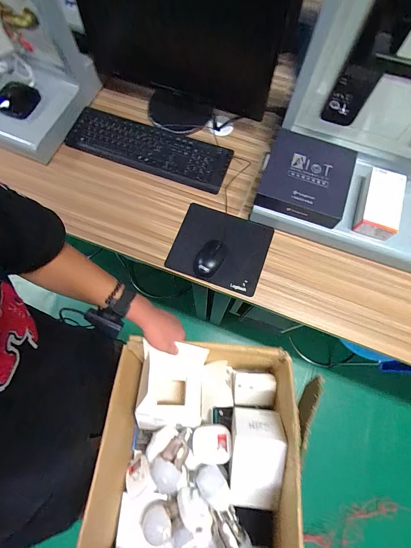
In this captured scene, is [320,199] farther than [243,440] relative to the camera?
Yes

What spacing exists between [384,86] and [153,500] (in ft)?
3.201

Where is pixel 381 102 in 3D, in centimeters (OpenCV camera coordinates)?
(38.6, -37.7, 62.6)

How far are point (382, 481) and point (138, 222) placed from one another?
1524mm

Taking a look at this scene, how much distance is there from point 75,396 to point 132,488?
309mm

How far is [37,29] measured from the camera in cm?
71.1

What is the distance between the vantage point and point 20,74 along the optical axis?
0.812 m

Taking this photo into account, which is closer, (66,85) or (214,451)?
(214,451)

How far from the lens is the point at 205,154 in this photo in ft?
2.606

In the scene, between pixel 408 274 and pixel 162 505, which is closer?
pixel 162 505

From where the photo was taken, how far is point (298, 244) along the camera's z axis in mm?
750

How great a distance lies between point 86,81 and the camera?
0.805 meters

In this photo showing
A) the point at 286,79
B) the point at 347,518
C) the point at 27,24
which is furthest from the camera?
the point at 347,518

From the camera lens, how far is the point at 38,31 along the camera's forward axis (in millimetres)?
712

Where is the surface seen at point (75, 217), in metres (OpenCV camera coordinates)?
(-0.356, -0.153, 0.776)

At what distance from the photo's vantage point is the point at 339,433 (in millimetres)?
1404

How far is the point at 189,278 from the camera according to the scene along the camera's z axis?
0.723 m

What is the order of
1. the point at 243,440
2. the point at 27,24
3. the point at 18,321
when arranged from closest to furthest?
the point at 18,321
the point at 243,440
the point at 27,24

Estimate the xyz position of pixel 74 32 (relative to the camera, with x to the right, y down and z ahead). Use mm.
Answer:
(-376, -691, 814)

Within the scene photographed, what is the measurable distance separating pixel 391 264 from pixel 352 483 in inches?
44.59

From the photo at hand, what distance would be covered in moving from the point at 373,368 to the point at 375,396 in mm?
141

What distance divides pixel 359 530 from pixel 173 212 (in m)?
1.495

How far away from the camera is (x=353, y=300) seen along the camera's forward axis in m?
0.711
